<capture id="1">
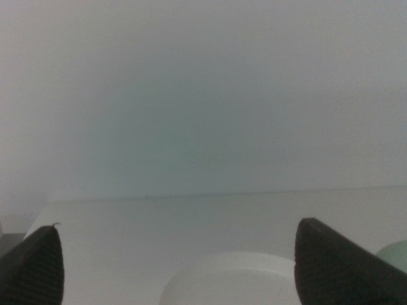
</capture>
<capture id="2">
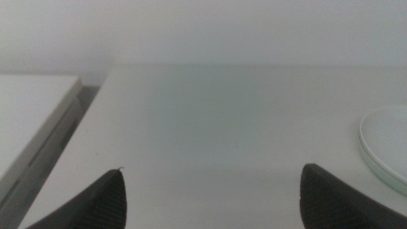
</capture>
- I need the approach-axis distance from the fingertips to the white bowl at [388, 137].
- Approximately 29.3 cm.
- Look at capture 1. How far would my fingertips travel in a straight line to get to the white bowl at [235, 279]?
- 35.7 cm, roughly.
